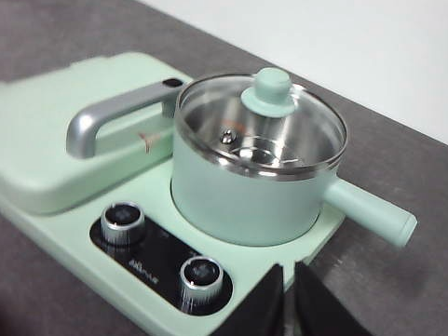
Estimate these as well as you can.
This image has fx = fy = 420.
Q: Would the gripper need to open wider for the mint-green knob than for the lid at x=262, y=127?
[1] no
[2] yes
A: [1]
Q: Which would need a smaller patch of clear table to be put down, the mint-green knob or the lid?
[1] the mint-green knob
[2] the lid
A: [1]
